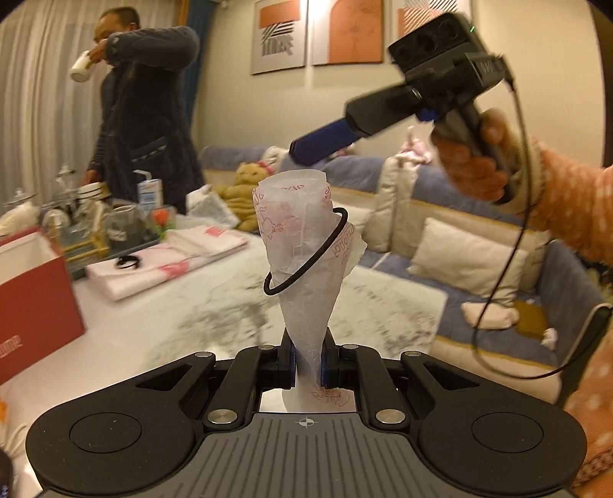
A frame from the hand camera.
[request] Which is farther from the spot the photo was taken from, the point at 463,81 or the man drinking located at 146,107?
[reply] The man drinking located at 146,107.
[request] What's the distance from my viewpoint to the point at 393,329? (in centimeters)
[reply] 34.0 cm.
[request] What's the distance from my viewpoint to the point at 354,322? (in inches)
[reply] 13.8 in.
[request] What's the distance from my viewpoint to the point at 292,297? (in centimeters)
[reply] 10.5 cm.
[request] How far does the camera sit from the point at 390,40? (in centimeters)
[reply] 126.0 cm.
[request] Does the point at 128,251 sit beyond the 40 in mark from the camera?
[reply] No.
